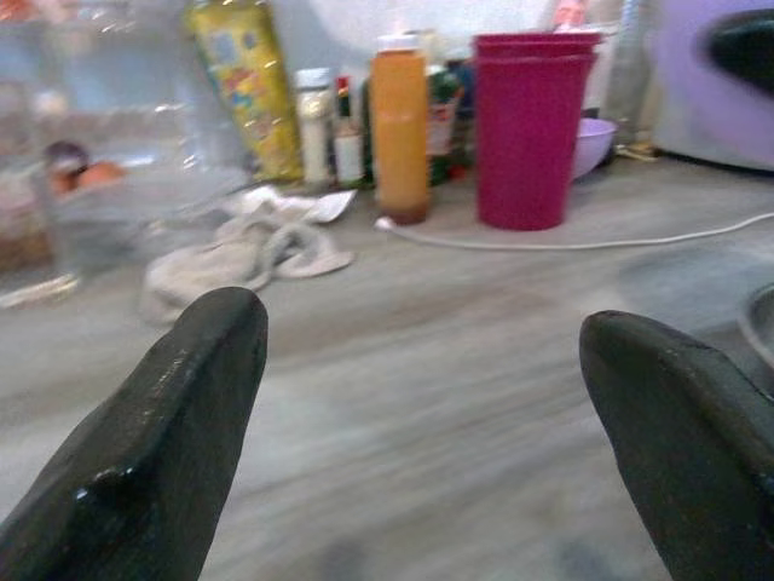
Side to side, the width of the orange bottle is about 5.1 centimetres.
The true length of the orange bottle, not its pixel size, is 16.1 centimetres.
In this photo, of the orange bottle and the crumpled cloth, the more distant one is the orange bottle.
